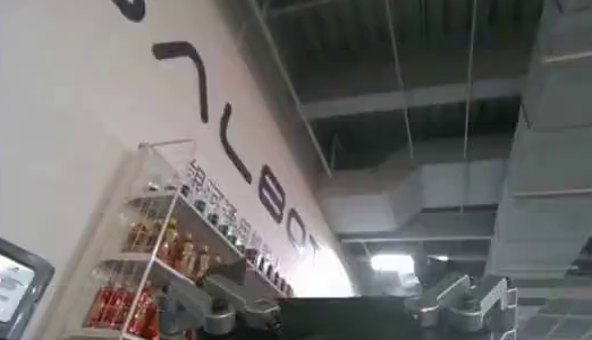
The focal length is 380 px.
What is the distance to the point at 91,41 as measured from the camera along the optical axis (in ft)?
6.509

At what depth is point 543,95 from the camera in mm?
2726

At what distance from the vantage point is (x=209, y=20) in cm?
306.8

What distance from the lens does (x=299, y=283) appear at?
454.2cm

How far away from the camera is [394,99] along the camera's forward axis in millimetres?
3967

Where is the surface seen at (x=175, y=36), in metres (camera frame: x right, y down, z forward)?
(-0.832, -0.920, 2.645)

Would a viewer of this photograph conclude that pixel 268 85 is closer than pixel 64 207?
No

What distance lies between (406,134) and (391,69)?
1.224 m

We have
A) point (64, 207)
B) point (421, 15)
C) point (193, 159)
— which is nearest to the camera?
point (64, 207)

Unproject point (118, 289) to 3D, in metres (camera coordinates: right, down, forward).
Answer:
(-0.800, 0.540, 1.719)

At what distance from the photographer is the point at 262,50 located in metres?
3.975

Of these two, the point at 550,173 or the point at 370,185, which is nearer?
the point at 550,173

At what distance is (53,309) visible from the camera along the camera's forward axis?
167.7 cm

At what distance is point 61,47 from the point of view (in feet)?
6.000

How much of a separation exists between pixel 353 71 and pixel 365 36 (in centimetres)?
39.6

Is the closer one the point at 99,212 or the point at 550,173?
the point at 99,212

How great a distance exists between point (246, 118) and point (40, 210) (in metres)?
2.113

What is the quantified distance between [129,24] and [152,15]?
235mm

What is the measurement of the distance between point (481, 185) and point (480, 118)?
86.4 cm

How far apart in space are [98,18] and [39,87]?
21.79 inches

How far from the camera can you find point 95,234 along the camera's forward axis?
1.907 meters

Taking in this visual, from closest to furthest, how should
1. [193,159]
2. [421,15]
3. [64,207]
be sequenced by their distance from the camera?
[64,207], [193,159], [421,15]

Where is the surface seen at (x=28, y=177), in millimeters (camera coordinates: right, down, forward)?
(-1128, 32, 1631)
